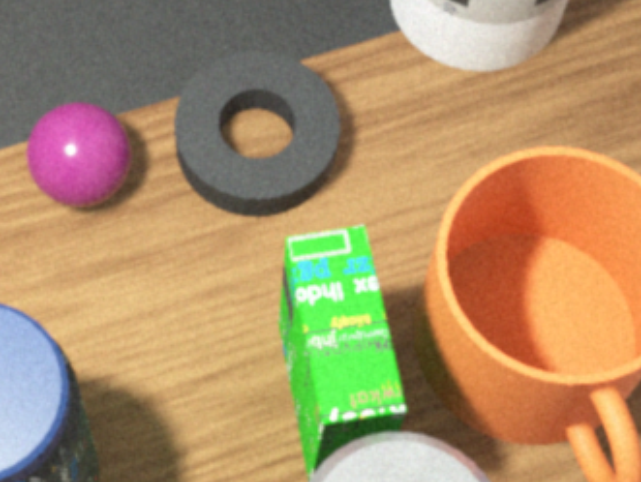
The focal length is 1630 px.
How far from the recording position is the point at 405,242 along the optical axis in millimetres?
675

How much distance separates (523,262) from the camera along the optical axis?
67.0cm

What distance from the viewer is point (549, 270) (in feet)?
2.196

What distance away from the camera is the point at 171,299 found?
0.659 meters

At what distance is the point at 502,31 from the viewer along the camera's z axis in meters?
0.676

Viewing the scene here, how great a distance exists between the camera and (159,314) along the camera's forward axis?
657 mm

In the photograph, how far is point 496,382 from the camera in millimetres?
591

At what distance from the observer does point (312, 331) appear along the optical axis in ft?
1.837
